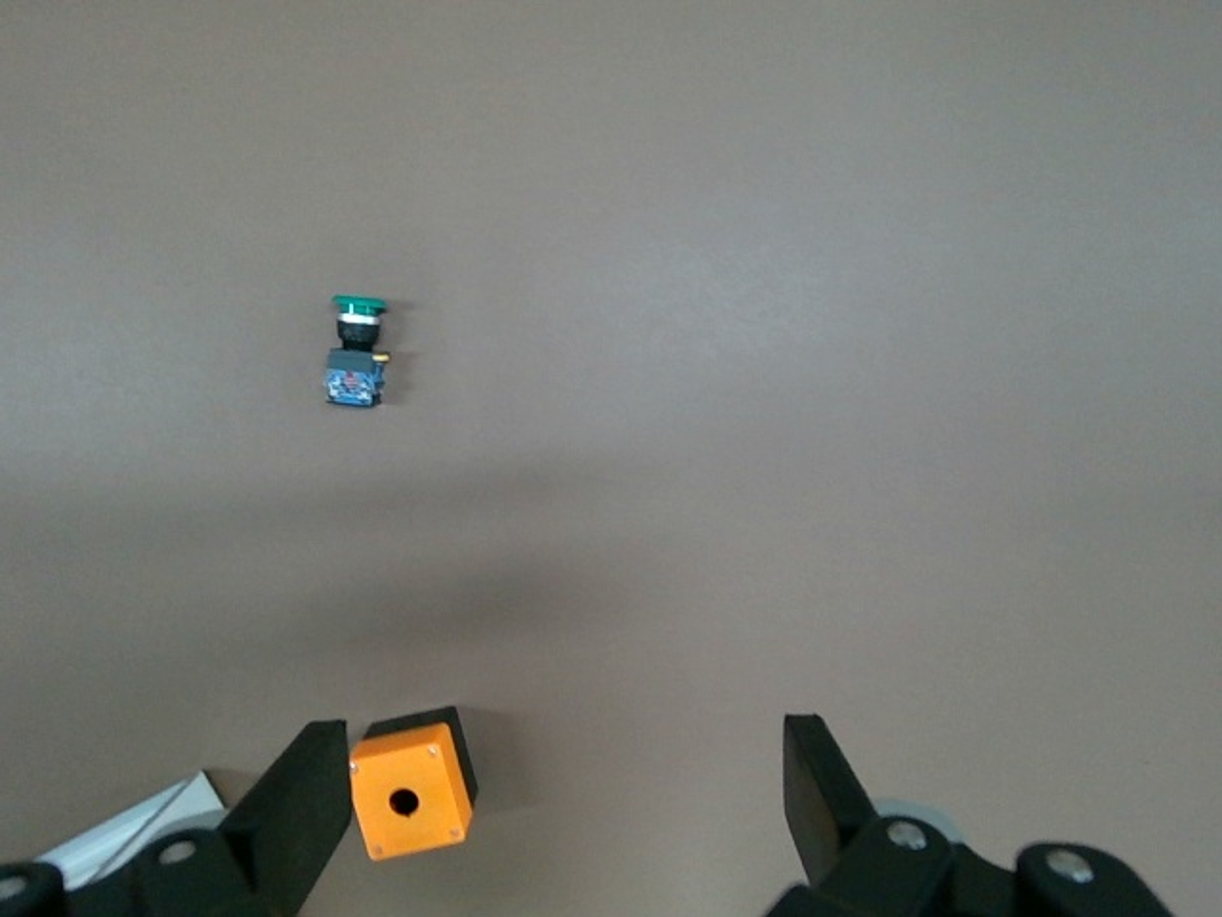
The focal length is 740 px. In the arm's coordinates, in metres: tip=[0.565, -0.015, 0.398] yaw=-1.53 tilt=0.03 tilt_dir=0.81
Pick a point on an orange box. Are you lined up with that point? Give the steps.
Orange box: pixel (411, 784)
Spot straight below the gripper: (606, 488)
Error right in the image ≈ -0.145 m
Error up in the image ≈ -0.207 m
Image right, in the arm's axes = (cos(yaw), sin(yaw)) = (cos(-1.53), sin(-1.53)) = (0.041, -0.999)
Image up, in the arm's axes = (-sin(yaw), cos(yaw)) = (0.999, 0.041)
Move = error right × image right + error up × image up = -0.145 × (0.041, -0.999) + (-0.207) × (0.999, 0.041) = (-0.213, 0.136) m
Target = tip + move = (0.565, -0.015) + (-0.213, 0.136) = (0.352, 0.121) m
Distance to move = √((-0.213)² + 0.136²) = 0.253 m
Lined up (within 0.02 m)? 0.253 ≥ 0.02, so no
